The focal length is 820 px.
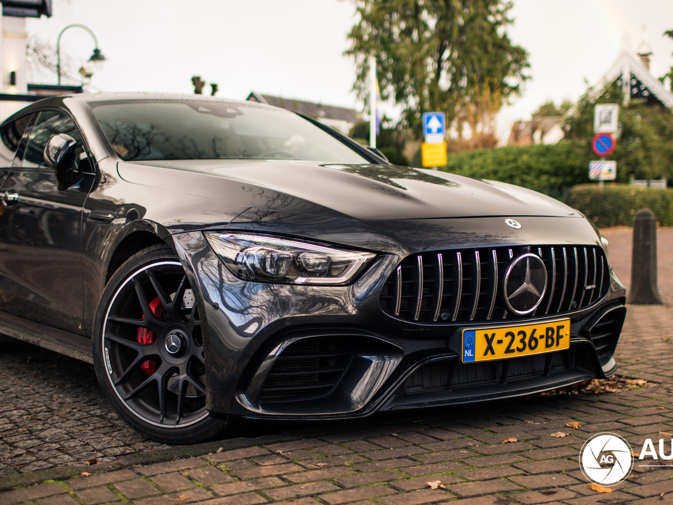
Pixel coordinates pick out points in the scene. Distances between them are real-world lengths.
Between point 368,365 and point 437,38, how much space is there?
1748 inches

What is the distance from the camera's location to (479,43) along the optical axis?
45.2 metres

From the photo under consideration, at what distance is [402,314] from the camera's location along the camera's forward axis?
2996 mm

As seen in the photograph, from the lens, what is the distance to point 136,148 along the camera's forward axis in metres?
3.99

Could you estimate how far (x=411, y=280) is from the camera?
3005 millimetres

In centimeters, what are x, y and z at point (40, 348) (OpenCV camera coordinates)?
(-201, 65, 549)

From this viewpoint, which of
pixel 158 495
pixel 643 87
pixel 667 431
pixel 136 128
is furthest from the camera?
pixel 643 87

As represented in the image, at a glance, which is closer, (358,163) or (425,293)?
(425,293)

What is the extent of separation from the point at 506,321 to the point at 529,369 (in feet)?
1.07

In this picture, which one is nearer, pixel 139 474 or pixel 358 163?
pixel 139 474

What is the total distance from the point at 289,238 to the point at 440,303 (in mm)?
614

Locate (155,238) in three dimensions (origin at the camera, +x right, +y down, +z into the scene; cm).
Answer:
(-76, -6, 341)

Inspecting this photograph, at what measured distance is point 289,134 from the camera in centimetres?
469

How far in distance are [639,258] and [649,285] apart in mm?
282

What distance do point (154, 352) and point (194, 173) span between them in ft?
2.52

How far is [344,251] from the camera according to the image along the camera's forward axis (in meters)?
2.94

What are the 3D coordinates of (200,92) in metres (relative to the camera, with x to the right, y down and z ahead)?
(-2.09, -2.47, 12.52)

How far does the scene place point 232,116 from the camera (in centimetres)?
458

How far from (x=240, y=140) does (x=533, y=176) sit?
25.0m

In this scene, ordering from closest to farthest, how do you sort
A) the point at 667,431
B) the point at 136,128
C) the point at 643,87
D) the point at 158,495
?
the point at 158,495 → the point at 667,431 → the point at 136,128 → the point at 643,87

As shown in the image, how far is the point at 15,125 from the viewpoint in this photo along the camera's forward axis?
4975mm

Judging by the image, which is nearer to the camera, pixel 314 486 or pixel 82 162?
pixel 314 486

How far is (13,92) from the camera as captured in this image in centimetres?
1563
